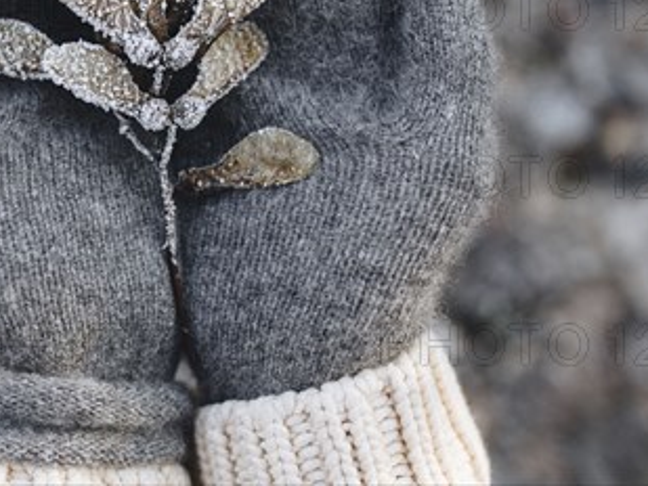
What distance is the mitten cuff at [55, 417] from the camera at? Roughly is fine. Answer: Approximately 61 cm.
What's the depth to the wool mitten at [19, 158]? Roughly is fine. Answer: Approximately 63 cm.
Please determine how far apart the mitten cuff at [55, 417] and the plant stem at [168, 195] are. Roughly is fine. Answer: Approximately 9 cm.
